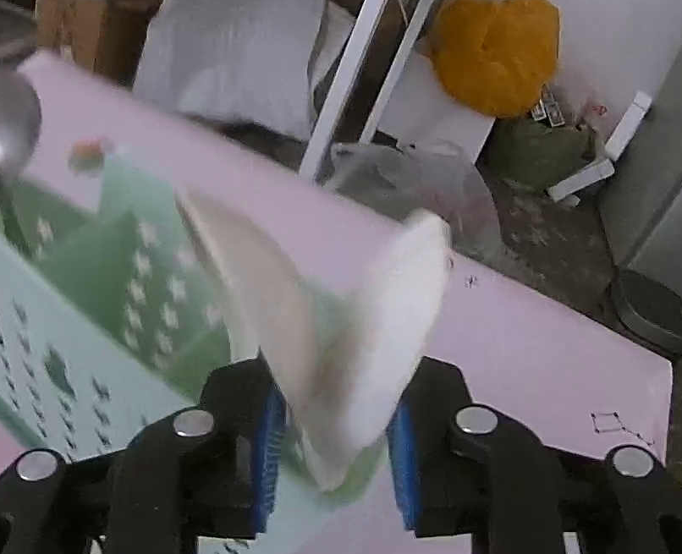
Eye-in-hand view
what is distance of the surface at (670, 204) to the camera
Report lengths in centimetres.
139 centimeters.

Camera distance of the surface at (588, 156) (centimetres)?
178 centimeters.

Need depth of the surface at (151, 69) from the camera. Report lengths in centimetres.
129 centimeters.

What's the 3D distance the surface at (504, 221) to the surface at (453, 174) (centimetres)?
45 centimeters.

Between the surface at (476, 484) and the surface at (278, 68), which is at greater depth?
The surface at (278, 68).

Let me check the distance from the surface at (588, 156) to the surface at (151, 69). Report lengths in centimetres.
156 centimeters.

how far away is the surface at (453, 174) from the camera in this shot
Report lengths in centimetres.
123 centimeters.

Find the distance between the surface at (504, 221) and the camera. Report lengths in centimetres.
160 centimeters.

